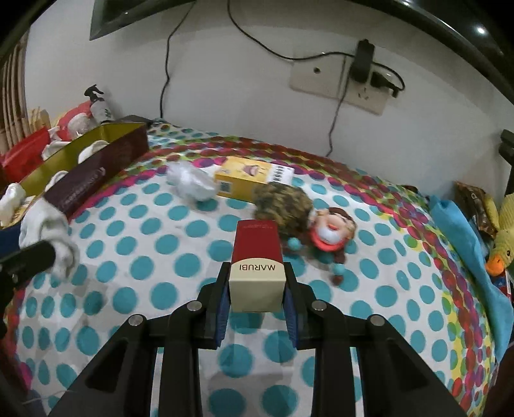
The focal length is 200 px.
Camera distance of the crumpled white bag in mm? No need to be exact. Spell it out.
One hundred ninety-four millimetres

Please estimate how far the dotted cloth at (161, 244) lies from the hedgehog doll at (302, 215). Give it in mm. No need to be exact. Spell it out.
One hundred thirty-two millimetres

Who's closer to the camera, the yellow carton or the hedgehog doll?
The hedgehog doll

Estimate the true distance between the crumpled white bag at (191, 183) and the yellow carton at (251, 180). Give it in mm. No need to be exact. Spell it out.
Sixty-three millimetres

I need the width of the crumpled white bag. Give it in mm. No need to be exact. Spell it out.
Thirty-eight millimetres

